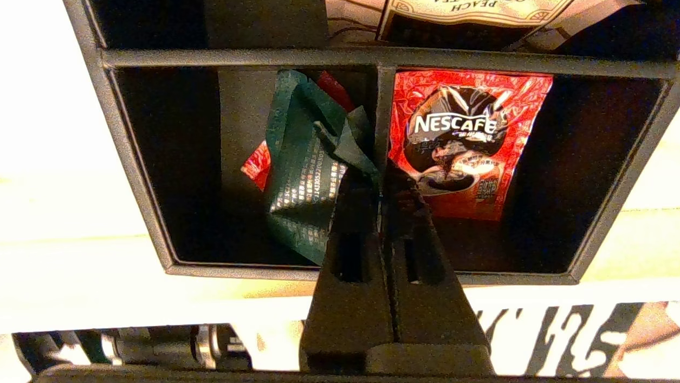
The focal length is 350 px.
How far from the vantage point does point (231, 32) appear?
6.92 inches

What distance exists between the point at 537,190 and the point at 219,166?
0.591 feet

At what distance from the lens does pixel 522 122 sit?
0.556ft

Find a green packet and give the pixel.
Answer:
(303, 179)

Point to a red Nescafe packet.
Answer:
(466,141)

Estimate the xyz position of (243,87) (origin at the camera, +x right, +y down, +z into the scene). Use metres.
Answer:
(-0.053, -0.057, 0.190)

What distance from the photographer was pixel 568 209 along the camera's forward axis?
16.6 centimetres

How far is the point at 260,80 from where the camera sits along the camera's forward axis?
18.8cm

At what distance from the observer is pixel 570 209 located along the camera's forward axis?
165 millimetres

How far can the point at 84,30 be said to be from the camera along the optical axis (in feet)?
0.378

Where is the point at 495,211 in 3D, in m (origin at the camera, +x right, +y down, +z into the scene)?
(0.090, 0.011, 0.199)

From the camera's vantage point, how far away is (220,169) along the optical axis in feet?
0.684

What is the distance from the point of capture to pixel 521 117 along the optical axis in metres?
0.168

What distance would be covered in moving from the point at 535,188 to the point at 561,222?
24 mm
